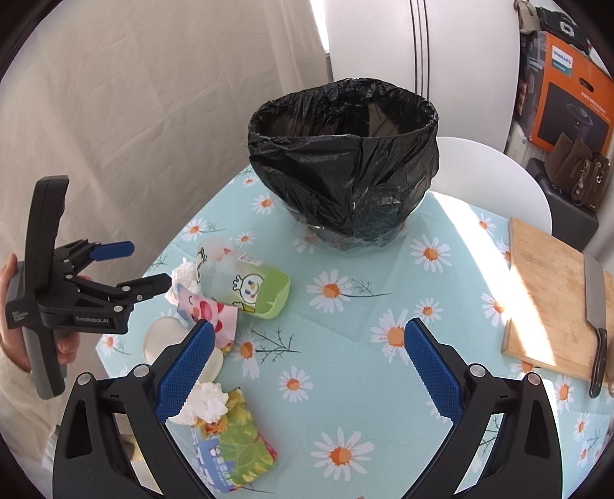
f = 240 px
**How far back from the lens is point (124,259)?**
0.513 m.

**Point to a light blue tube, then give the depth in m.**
No light blue tube in view.

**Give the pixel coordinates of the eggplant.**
Not visible.

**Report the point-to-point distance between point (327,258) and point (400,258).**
0.104 m.

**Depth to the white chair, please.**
0.356 m.

